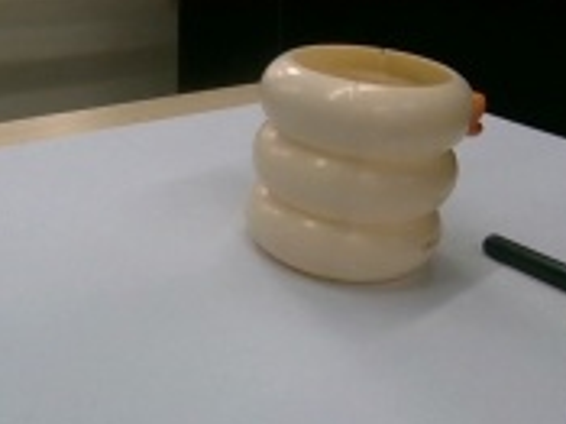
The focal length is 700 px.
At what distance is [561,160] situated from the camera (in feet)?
1.919

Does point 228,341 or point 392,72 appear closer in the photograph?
point 228,341

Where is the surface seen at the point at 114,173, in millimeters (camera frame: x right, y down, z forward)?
(-110, -25, 448)

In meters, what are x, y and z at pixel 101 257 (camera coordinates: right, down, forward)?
(-0.093, 0.023, 0.350)

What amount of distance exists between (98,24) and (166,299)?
5.179 feet

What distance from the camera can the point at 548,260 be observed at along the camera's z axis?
15.58 inches

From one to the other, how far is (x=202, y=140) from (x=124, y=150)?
63mm

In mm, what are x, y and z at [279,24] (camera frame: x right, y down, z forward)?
(-15, -415, 1614)

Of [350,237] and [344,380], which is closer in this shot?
[344,380]

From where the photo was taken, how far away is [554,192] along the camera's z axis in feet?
1.689

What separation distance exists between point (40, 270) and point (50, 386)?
0.090m

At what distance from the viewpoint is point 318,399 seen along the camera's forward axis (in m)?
0.276

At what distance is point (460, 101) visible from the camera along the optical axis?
0.340 meters

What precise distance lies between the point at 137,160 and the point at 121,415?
0.252m

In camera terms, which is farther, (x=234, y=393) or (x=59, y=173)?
(x=59, y=173)

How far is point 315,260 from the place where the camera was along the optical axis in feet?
1.154

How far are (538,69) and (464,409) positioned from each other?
0.936m

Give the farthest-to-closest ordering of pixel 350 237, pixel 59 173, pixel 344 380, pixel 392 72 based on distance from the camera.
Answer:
pixel 59 173, pixel 392 72, pixel 350 237, pixel 344 380

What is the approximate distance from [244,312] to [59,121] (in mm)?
336

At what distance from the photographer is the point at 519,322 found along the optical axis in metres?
0.354

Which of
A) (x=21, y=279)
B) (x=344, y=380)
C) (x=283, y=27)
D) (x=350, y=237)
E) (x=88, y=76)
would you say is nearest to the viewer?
(x=344, y=380)

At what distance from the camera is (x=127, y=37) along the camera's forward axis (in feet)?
6.021

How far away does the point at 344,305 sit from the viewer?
0.342m
